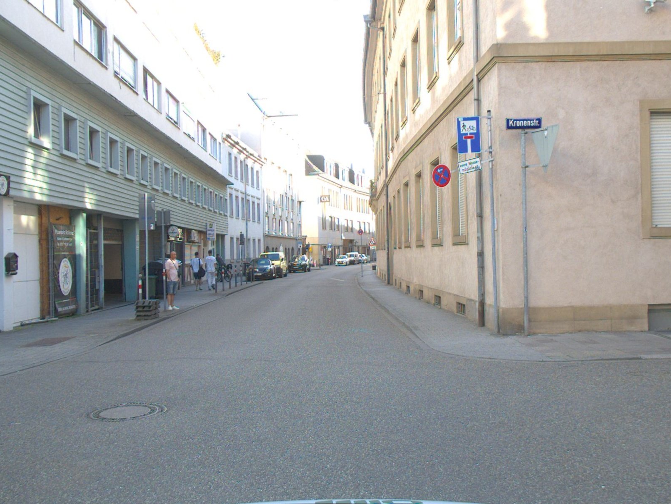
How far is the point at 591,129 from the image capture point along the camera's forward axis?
12.3 meters

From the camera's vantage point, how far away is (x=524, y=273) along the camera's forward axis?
40.2 ft

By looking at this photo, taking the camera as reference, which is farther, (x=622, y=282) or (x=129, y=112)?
(x=129, y=112)

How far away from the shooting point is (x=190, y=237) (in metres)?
36.2

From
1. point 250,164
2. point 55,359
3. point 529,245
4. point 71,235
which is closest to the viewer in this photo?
point 55,359

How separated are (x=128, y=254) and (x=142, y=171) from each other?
3089 mm

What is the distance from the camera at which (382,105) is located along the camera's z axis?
36557mm

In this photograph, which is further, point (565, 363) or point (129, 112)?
point (129, 112)

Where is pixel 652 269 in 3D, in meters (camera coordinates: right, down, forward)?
(5.77, 0.31, 12.34)

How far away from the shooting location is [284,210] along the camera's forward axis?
74224 mm

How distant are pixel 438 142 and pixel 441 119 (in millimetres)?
726

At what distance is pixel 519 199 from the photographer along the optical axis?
12249 millimetres

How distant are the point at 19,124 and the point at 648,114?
44.2 feet

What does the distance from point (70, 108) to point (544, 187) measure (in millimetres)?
13261

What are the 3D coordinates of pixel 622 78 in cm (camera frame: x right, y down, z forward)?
(522, -300, 1233)

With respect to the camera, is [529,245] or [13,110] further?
[13,110]

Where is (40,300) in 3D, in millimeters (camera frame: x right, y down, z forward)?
(-7889, 1228, 18077)

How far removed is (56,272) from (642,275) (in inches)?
578

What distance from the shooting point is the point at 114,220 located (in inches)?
974

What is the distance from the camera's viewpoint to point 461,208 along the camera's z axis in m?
16.3

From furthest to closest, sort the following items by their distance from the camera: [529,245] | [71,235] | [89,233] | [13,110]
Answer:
[89,233], [71,235], [13,110], [529,245]

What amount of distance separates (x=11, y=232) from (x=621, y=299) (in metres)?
13.1

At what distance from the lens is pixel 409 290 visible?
24733 millimetres
